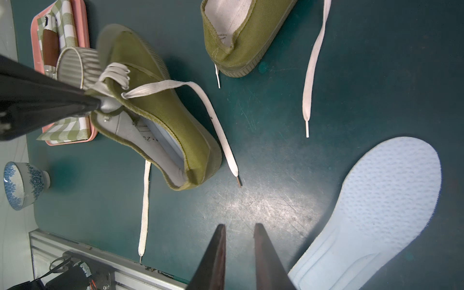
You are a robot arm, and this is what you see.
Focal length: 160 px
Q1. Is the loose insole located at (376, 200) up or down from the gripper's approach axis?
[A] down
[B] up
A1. [A]

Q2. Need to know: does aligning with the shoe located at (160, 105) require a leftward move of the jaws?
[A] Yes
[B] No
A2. [A]

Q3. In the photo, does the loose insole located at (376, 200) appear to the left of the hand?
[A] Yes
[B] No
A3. [B]

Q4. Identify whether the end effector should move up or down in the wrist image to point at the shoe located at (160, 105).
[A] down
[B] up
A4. [B]

